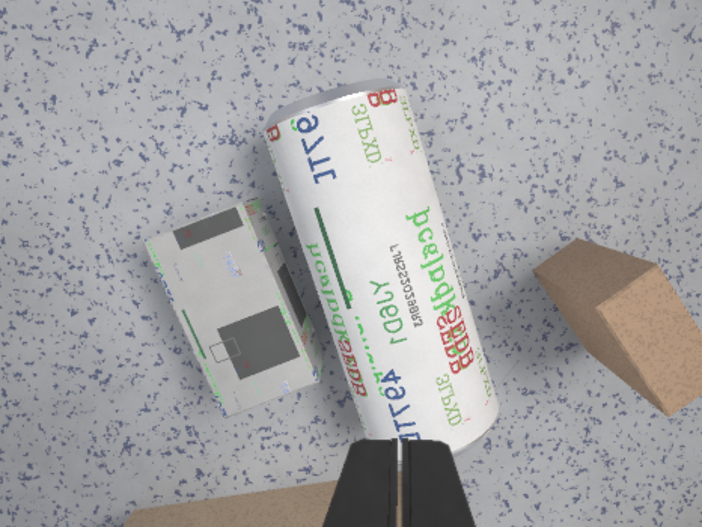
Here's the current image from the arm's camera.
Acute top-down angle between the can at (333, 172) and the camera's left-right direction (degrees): 72°
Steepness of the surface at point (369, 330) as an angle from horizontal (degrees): 24°
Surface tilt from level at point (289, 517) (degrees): 90°
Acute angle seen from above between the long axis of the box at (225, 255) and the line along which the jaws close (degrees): 69°
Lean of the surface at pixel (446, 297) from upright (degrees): 47°
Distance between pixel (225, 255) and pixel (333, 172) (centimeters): 5.3 cm
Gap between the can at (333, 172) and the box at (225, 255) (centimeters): 1.0 cm
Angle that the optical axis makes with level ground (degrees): 80°
